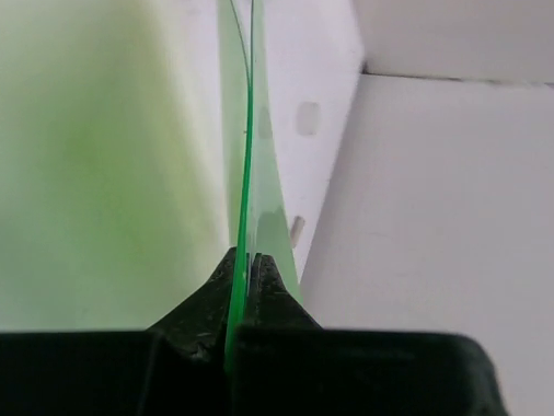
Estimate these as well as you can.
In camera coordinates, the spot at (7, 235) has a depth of 0.262 m.
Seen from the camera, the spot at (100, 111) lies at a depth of 0.311 m.
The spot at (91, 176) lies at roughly 0.315 m from the camera.
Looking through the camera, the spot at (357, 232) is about 0.888 m away.
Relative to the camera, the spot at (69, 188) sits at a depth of 0.298 m.
